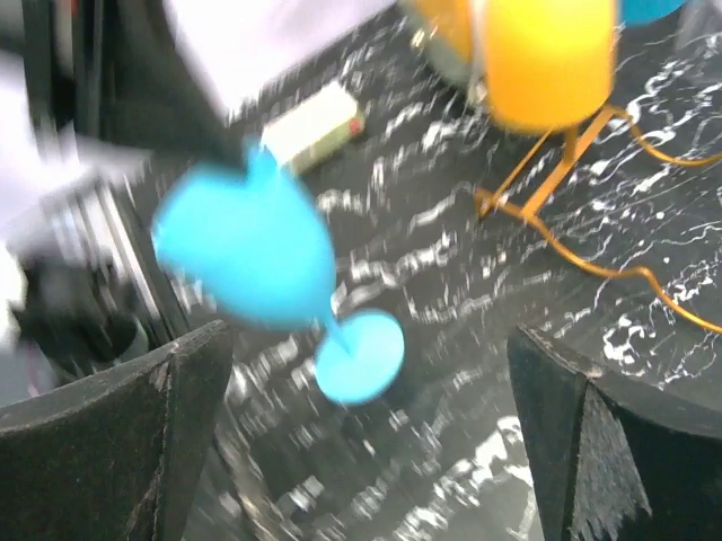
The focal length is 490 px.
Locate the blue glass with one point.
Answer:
(247,242)

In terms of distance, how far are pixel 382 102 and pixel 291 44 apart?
0.193 meters

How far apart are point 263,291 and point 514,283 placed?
279mm

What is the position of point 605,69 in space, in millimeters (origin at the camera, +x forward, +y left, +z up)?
(292, -151, 124)

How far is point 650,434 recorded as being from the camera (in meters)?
0.067

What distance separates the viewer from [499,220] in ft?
1.625

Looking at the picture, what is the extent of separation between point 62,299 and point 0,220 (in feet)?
1.163

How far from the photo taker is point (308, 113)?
606mm

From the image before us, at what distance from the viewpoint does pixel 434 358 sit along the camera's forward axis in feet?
1.462

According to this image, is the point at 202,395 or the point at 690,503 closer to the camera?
the point at 690,503

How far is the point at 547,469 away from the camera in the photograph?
111 mm

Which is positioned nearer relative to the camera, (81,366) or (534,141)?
(81,366)

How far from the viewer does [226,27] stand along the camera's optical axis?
2.170 feet

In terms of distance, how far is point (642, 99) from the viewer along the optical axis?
51.5 cm

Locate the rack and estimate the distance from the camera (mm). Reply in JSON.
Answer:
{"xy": [645, 272], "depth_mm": 377}

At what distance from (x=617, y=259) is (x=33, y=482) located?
0.467 meters

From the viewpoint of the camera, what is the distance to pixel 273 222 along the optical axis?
25.1cm

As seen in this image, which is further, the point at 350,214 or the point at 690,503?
the point at 350,214

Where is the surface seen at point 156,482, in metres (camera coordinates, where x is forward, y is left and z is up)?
(0.102, 0.042, -0.044)
